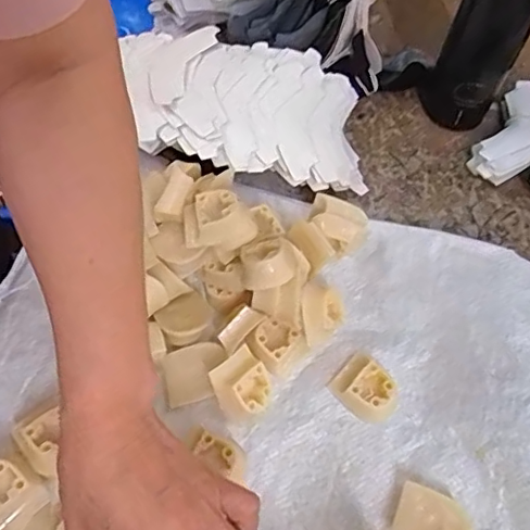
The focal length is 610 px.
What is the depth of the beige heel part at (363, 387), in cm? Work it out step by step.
Opposite edges: (343, 366), (389, 412)
Physical span ≈ 4.7 cm
Apparent span = √((389 - 343)² + (412 - 366)²) = 65 px
Distance from the camera = focal length × physical span / apparent span = 610 × 4.7 / 65 = 44.1 cm
